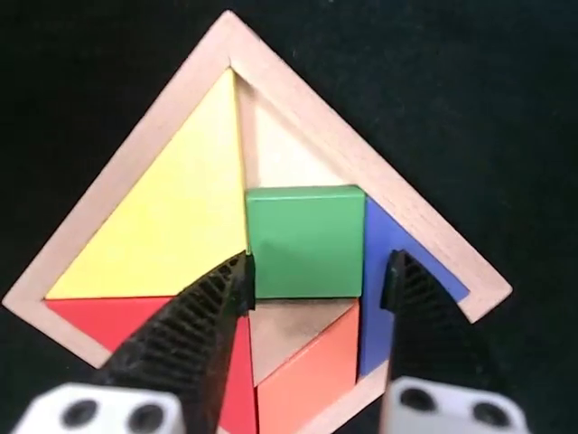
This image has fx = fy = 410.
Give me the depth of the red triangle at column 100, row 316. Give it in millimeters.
141 millimeters
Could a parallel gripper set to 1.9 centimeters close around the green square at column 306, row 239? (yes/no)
no
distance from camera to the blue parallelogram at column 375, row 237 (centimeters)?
13.3 centimeters
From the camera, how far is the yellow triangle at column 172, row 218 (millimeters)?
129 millimeters
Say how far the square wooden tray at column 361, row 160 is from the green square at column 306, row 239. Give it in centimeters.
3.0 centimeters
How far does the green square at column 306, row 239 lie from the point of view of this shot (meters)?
0.130 meters
